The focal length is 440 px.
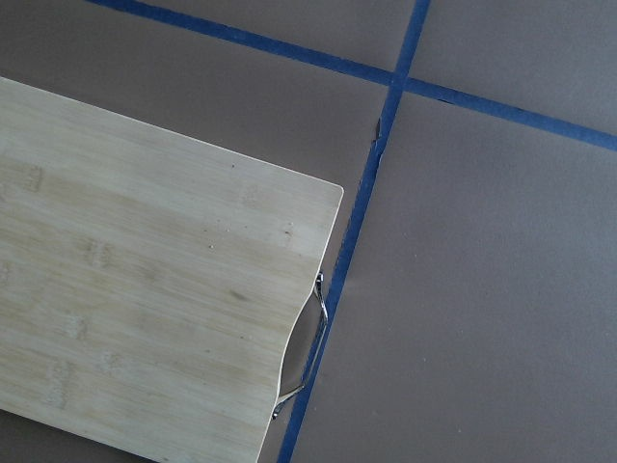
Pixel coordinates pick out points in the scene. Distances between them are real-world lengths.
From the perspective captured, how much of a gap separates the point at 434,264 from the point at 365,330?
7.2cm

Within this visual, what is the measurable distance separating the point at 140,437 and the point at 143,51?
0.288 m

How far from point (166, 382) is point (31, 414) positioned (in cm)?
10.6

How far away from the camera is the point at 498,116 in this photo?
0.326 metres

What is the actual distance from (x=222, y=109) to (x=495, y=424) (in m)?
0.316

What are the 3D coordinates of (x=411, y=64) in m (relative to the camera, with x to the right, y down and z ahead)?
(0.075, -0.121, 0.326)

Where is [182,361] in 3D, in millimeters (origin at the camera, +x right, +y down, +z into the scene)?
(-93, 97, 328)

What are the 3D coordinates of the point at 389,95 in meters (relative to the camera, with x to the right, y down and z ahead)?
(0.060, -0.099, 0.328)

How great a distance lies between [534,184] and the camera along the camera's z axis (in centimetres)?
32.8

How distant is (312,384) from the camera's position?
0.341 meters

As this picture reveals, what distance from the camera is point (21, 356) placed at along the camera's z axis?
33.0 centimetres

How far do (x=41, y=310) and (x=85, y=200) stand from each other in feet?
0.289

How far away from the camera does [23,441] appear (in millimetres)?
341

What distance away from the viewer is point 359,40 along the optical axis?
12.83 inches

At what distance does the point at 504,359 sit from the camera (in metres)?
0.337

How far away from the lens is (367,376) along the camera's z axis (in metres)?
0.341

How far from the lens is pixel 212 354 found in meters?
0.327

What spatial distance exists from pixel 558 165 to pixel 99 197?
33.7 centimetres
